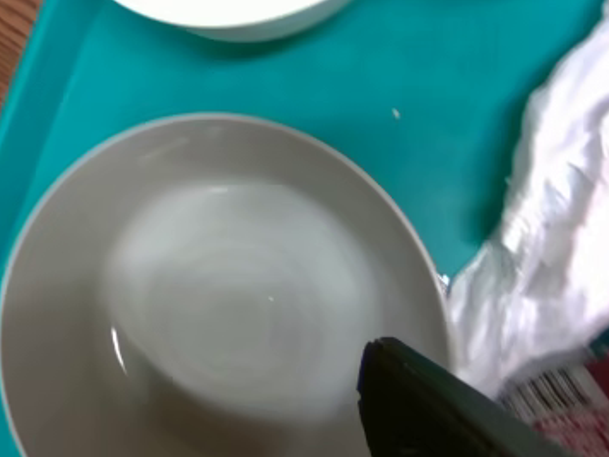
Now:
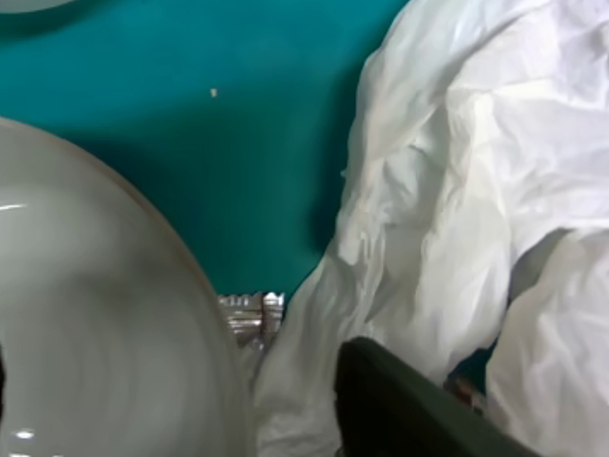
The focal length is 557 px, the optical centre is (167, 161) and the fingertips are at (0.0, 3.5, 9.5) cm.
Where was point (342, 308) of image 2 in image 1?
[502, 285]
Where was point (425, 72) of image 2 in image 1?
[583, 107]
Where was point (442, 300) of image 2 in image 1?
[590, 279]
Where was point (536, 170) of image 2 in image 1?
out of view
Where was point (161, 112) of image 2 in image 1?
[351, 125]
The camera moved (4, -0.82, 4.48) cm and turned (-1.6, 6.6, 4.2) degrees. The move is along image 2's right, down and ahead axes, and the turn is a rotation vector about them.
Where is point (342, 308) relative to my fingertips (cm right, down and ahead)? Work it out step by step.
Match in image 1: (502, 285)
Lens distortion: small
Corrected for the turn = (502, 285) rotated by (1.6, -6.6, -4.2) degrees = (425, 241)
Disparity in x = 425 - 342 = 83 px
Pixels from centre = 425 - 167 = 258 px
Depth = (focal length × move right - pixels from centre × move ahead) / disparity = (557 × 4 - 258 × 4.48) / 83 = (2228 - 1155.84) / 83 = 1072.16 / 83 = 12.9 cm
Right of the camera = (x - centre x) × depth / focal length = (342 - 167) × 12.9 / 557 = 4.1 cm
Down from the camera = (y - centre y) × depth / focal length = (308 - 161) × 12.9 / 557 = 3.4 cm
Offset = (right, down, depth) - fingertips = (4.1, 3.4, 12.9) - (0.0, 3.5, 9.5) = (4.1, -0.1, 3.4) cm
Would the fingertips close on that exact spot? no
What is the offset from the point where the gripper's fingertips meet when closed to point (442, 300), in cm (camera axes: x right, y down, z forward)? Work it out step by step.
Match in image 1: (590, 279)
Lens distortion: small
Corrected for the turn = (590, 279) rotated by (1.6, -6.6, -4.2) degrees = (501, 228)
Disparity in y = 228 - 300 = -72 px
Pixels from centre = 228 - 161 = 67 px
Depth = (focal length × move down - pixels from centre × move ahead) / disparity = (557 × (-0.82) - 67 × 4.48) / (-72) = (-456.74 - 300.16) / (-72) = -756.9 / (-72) = 10.5 cm
Right of the camera = (x - centre x) × depth / focal length = (442 - 167) × 10.5 / 557 = 5.2 cm
Down from the camera = (y - centre y) × depth / focal length = (300 - 161) × 10.5 / 557 = 2.6 cm
Offset = (right, down, depth) - fingertips = (5.2, 2.6, 10.5) - (0.0, 3.5, 9.5) = (5.2, -0.9, 1.0) cm
Would the fingertips close on that exact spot? no
